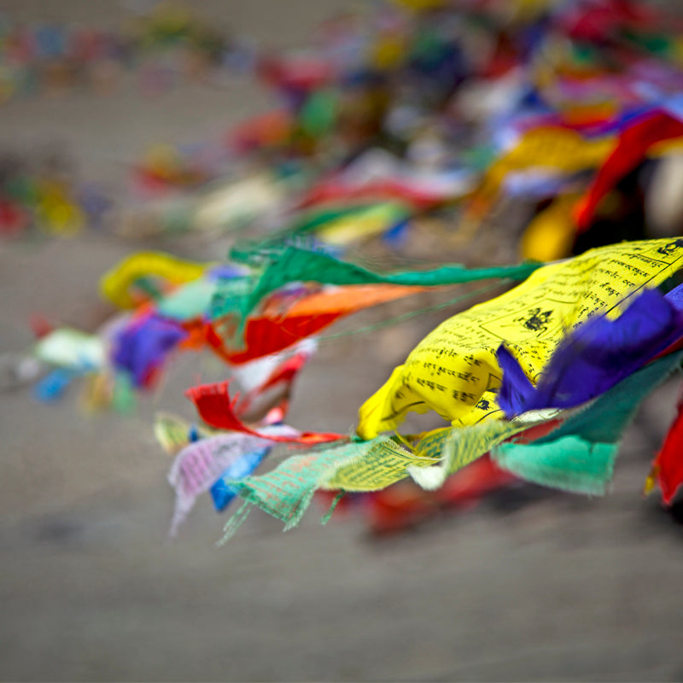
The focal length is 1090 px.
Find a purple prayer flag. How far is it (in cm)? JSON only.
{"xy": [145, 346], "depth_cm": 135.0}
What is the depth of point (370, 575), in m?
1.406
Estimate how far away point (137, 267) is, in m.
1.444
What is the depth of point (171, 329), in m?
1.315
